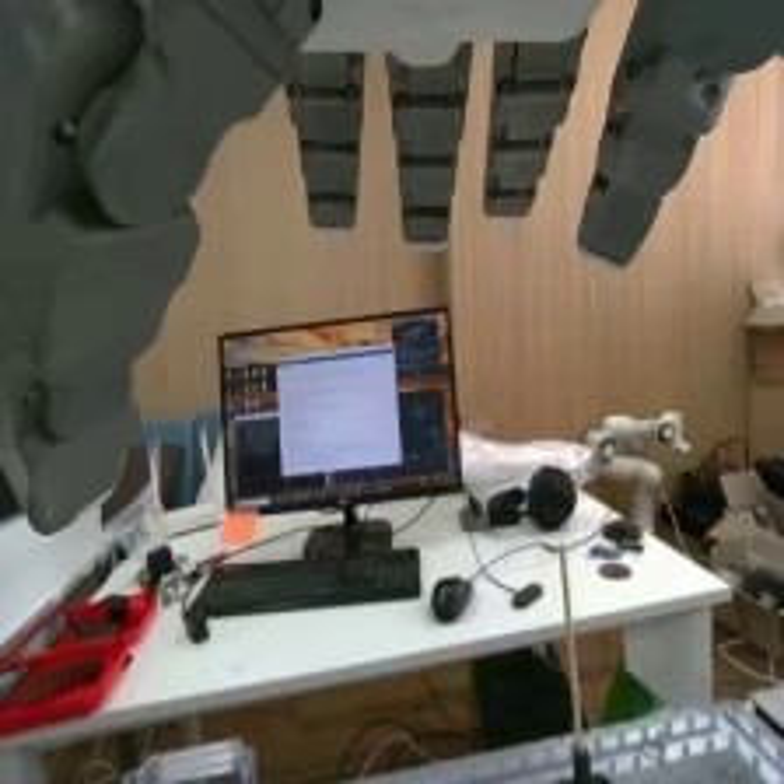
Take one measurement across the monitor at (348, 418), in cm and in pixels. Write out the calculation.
Actual size ≈ 51.9 cm
Endpoints: (226, 430), (456, 409)
Size in the image = √((456 − 226)² + (430 − 409)²) = 231 px
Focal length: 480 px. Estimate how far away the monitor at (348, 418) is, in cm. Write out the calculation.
Distance = focal length × actual size ÷ size in the image = 480 × 51.9 ÷ 231 = 107.8 cm
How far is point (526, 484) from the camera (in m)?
1.17
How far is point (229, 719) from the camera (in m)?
1.76
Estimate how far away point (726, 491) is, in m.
2.31
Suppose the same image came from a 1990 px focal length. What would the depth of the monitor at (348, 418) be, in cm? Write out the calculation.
Distance = focal length × actual size ÷ size in the image = 1990 × 51.9 ÷ 231 = 447.1 cm
